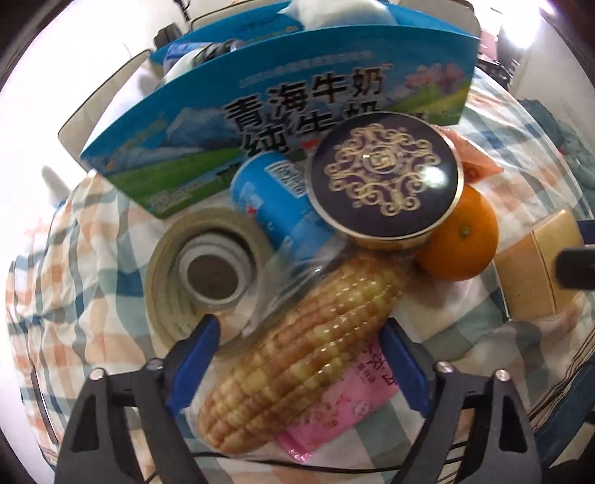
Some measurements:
From the camera's point of view, is point x=105, y=198 or the pink sachet at pixel x=349, y=405 farther away?
=> Point x=105, y=198.
When you look at this photo, can you tell me which of the two, the blue can at pixel x=275, y=205 or the packed corn cob at pixel x=301, y=354, is positioned farther away from the camera that took it?
=> The blue can.
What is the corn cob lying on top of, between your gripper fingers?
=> The corn cob is lying partly on a pink packet, on the checked cloth.
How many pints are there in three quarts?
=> Six pints
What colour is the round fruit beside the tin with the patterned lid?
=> The round fruit is orange.
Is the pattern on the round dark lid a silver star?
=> No, the lid has a gold swirling floral pattern.
Estimate depth: point x=352, y=249.
=> 3.9in.
How far is the blue milk carton box at pixel x=260, y=112 from me, looking through this camera?
=> 5.0in.
